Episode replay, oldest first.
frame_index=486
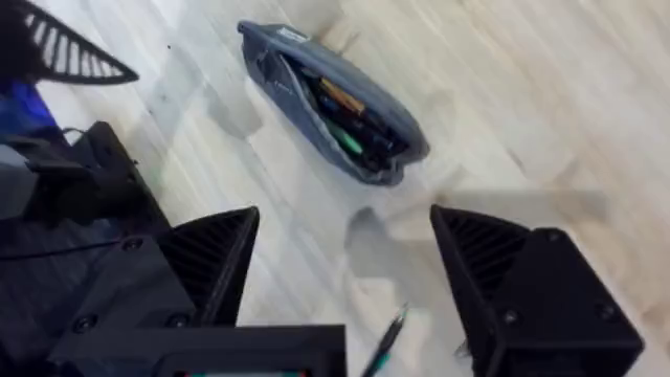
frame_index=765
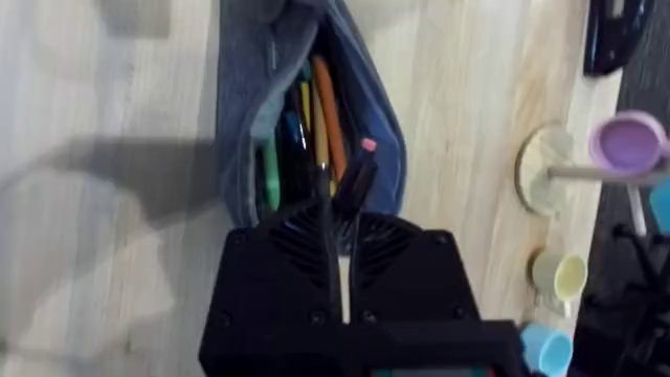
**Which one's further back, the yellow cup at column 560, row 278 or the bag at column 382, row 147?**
The yellow cup

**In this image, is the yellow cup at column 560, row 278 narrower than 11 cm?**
Yes

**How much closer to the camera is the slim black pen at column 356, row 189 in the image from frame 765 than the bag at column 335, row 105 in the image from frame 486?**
21.2 cm

